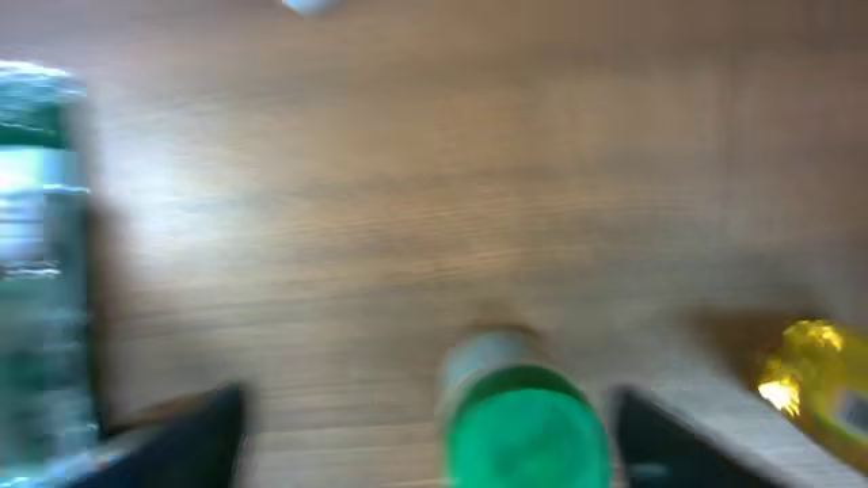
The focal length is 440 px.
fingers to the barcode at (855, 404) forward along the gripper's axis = 7.3 cm
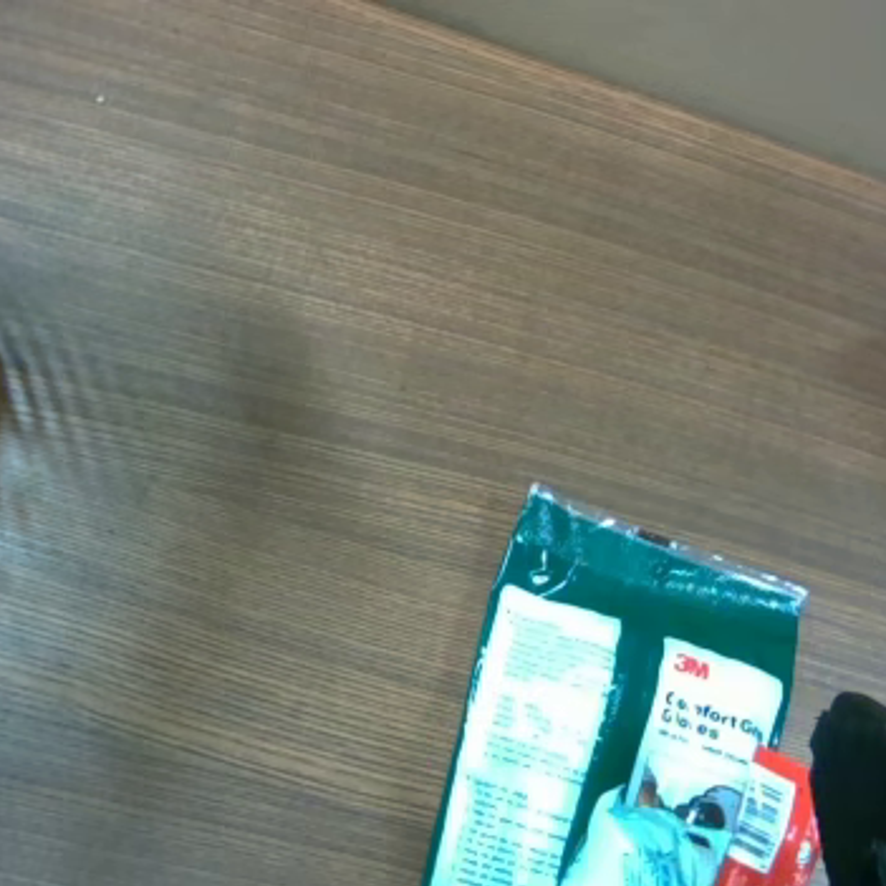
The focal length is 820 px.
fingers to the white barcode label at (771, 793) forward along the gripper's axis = 16.8 cm
